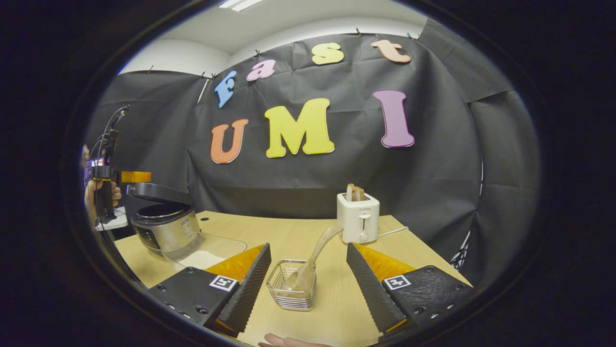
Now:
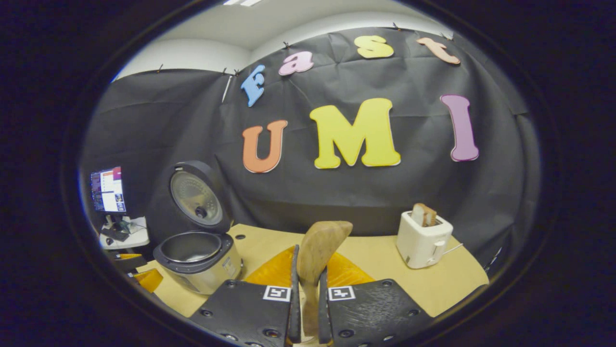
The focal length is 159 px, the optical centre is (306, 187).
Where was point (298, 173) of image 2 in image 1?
[253, 162]
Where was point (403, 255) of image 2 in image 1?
[340, 232]
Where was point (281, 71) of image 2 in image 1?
[248, 77]
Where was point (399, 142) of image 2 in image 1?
[334, 133]
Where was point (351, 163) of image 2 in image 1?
[294, 152]
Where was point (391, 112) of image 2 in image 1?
[328, 109]
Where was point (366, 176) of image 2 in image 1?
[307, 163]
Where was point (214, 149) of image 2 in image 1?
[187, 145]
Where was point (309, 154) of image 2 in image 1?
[262, 146]
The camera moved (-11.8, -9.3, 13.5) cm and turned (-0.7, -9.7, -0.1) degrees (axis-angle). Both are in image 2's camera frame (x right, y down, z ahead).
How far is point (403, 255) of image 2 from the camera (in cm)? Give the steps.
In image 1: (340, 232)
Lens distortion: too large to triangulate
Estimated depth ~ 42.9 cm
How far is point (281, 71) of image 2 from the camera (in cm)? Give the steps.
In image 1: (248, 77)
Lens distortion: too large to triangulate
Estimated depth ~ 79.0 cm
